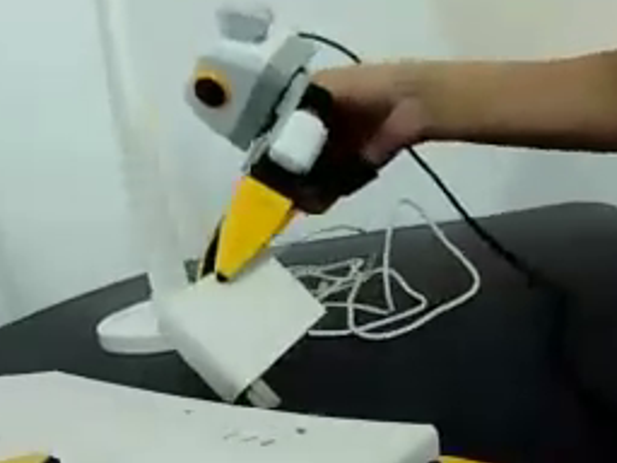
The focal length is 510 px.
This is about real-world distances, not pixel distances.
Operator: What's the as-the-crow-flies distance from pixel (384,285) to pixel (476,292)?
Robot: 84mm or so.
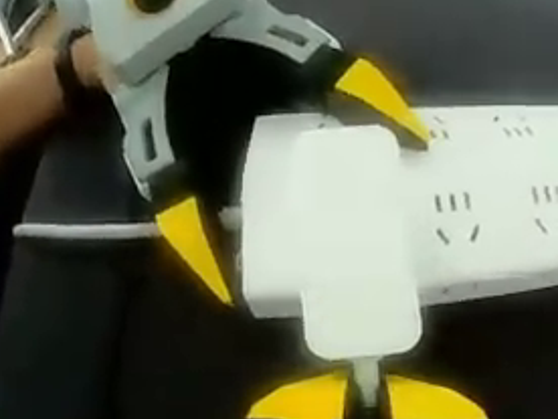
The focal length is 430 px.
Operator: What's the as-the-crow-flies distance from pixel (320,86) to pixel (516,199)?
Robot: 99mm or so.
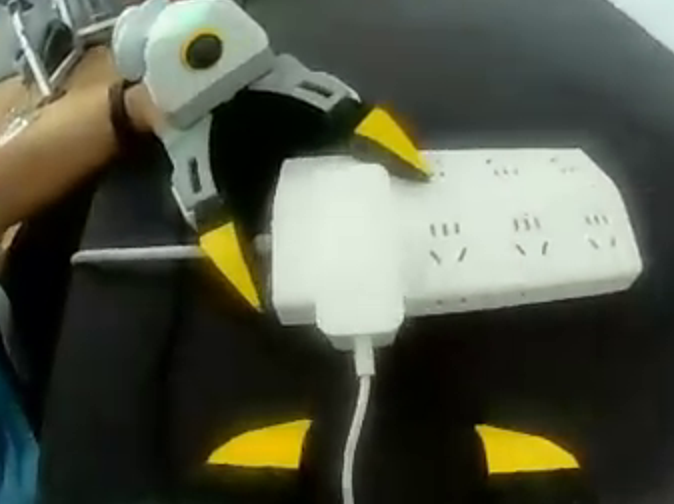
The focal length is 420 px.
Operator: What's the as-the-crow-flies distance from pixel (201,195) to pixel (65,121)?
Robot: 173mm or so.
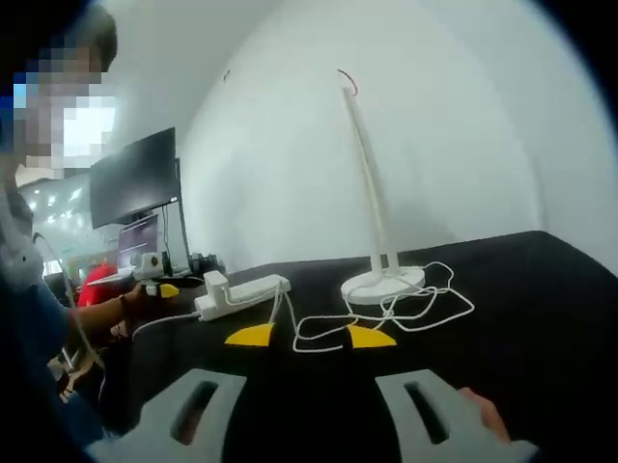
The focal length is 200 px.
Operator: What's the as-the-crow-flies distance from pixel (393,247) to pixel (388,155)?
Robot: 378mm or so.
